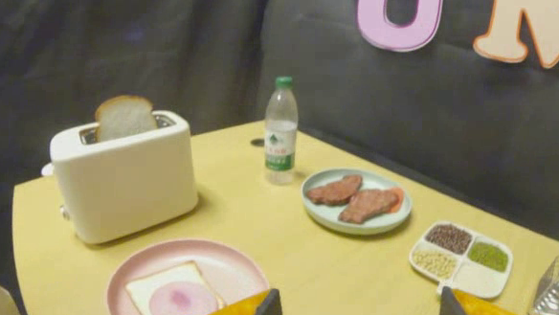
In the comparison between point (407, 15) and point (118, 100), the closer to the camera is point (118, 100).
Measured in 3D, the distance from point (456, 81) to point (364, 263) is 0.485 meters.
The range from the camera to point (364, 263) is 0.421 meters.
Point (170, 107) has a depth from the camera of 0.965 meters.
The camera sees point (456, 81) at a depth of 0.588 meters.
